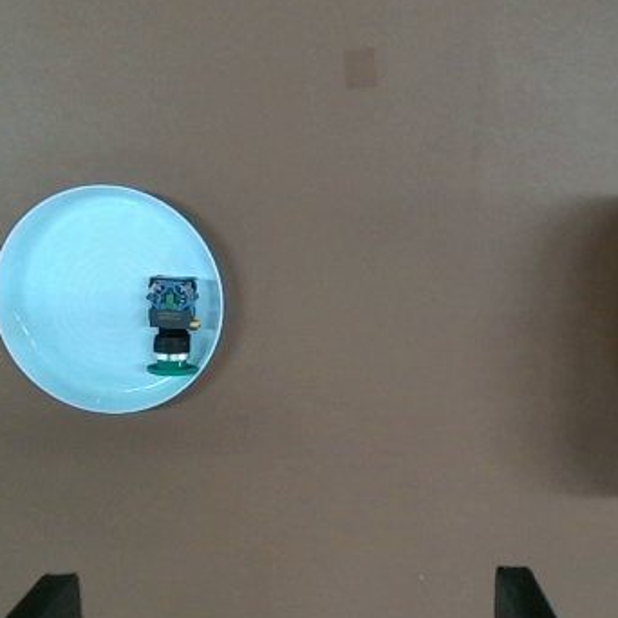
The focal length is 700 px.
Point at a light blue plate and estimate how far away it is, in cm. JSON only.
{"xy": [74, 268], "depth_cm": 56.8}
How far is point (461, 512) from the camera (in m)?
0.606
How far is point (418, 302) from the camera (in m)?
0.575
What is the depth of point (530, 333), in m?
0.579
